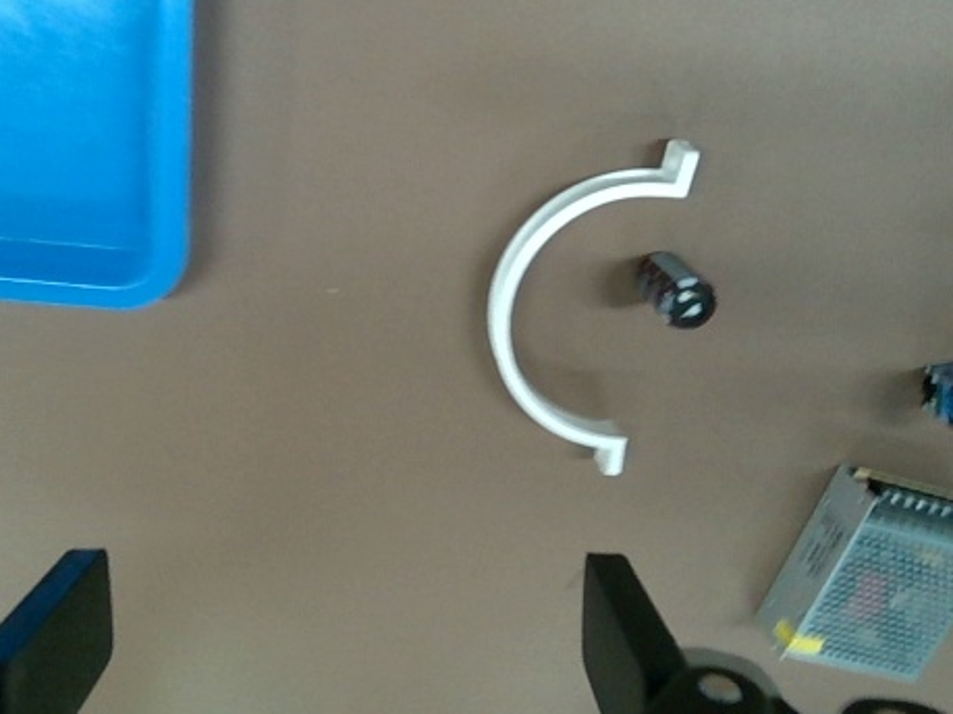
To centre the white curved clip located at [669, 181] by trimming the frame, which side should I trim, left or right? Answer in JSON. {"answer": "left"}
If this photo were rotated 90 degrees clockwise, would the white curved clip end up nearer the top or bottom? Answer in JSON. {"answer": "bottom"}
